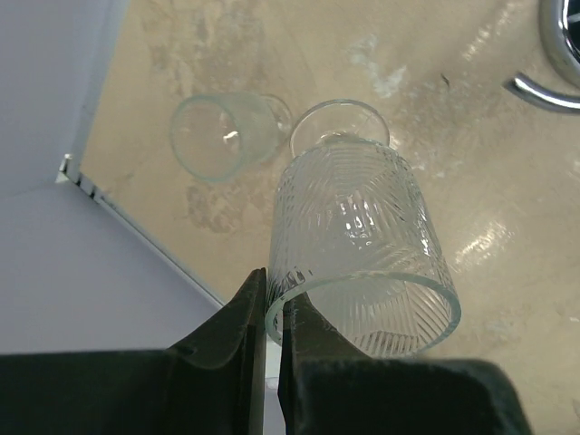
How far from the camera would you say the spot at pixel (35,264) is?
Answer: 441 millimetres
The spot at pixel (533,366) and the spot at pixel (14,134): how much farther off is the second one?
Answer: 72 millimetres
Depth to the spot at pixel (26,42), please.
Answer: 369 millimetres
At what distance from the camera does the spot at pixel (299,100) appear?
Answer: 351 millimetres
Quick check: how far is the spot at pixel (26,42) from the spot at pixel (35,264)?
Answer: 258 millimetres
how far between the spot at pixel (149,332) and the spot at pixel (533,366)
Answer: 448 millimetres
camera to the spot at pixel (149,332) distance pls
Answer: 461 millimetres
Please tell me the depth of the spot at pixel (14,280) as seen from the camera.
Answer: 415 millimetres
